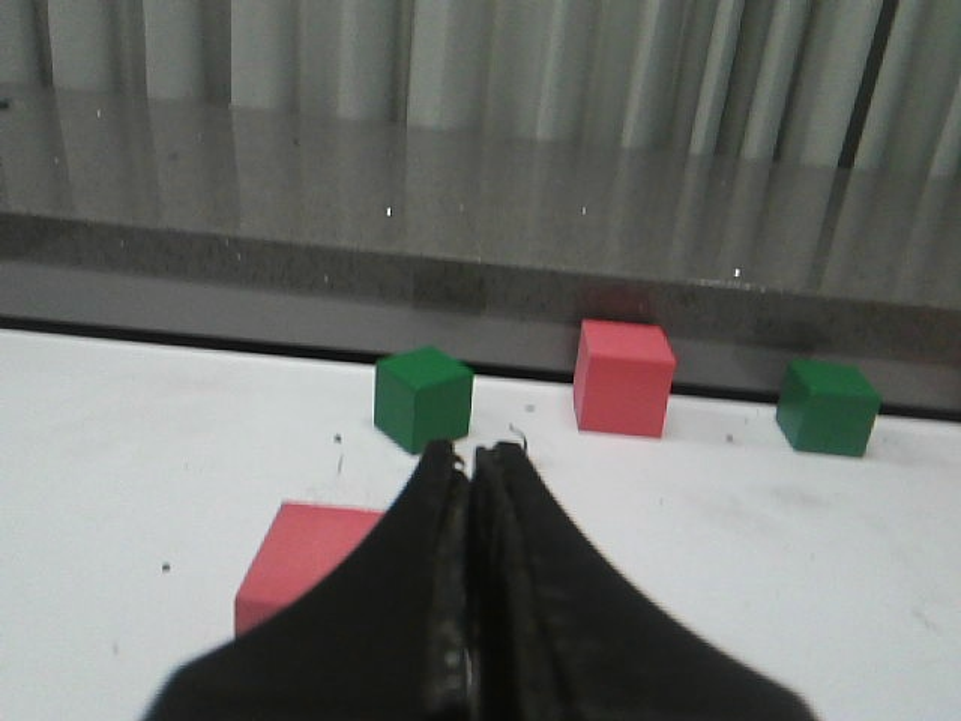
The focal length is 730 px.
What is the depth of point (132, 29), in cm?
116.3
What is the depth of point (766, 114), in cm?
114.5
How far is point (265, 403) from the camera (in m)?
0.526
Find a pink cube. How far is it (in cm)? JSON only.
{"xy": [625, 359], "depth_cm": 50.3}
